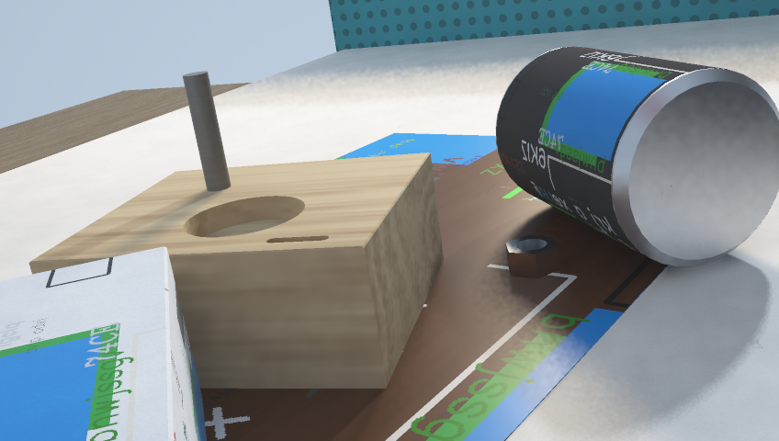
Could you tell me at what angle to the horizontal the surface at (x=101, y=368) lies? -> Roughly 0°.
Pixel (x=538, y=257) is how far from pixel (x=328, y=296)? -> Roughly 10 centimeters.
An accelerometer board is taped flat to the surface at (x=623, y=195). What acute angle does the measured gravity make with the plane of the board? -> Roughly 2°.
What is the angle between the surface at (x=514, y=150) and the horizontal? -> Roughly 89°.
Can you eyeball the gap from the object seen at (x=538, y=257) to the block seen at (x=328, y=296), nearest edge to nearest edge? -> Roughly 3 centimeters.
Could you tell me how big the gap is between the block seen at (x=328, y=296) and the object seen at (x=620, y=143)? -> Roughly 4 centimeters.
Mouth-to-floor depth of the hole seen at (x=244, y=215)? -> Roughly 1 centimeter.
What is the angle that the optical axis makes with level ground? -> Roughly 18°.
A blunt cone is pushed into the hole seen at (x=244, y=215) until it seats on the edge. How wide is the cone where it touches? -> Roughly 4 centimeters.
